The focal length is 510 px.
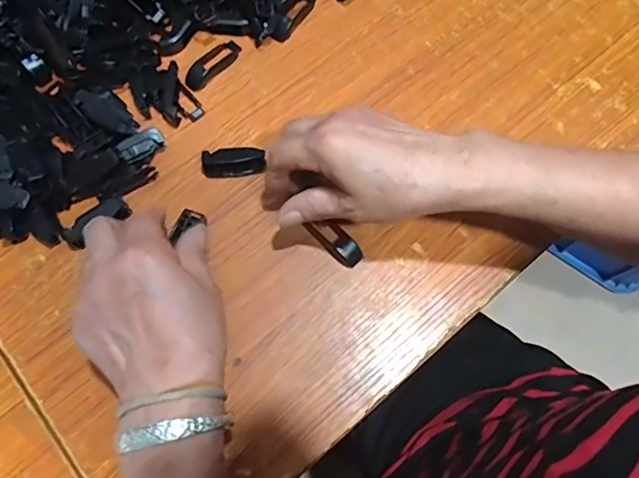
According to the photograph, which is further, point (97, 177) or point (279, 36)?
point (279, 36)

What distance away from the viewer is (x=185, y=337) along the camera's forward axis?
0.277 m

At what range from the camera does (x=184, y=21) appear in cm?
44.4

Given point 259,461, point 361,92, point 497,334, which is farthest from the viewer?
point 497,334

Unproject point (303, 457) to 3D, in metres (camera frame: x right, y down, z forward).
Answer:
(-0.010, 0.145, 0.339)

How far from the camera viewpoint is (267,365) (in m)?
0.361

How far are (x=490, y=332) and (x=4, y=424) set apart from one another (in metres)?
0.421

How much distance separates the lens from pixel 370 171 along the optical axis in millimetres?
305

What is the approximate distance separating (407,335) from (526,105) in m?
0.220

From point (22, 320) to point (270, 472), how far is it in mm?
207

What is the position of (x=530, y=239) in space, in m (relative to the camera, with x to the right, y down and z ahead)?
(0.160, 0.000, 0.388)

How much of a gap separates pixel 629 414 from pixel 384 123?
204 mm

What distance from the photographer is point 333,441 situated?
34.3 cm

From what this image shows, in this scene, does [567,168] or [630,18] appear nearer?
[567,168]

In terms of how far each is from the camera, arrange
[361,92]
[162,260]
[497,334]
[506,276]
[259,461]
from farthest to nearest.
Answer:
[497,334] > [361,92] > [506,276] > [259,461] > [162,260]

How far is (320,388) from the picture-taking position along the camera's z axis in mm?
354

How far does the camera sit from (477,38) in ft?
1.475

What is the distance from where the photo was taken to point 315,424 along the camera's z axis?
0.346m

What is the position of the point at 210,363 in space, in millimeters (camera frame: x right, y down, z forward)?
(-60, 68, 281)

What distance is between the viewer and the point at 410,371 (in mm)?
360

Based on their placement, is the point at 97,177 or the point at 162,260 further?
the point at 97,177

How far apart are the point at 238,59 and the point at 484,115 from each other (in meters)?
0.214

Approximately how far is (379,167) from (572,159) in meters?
0.118
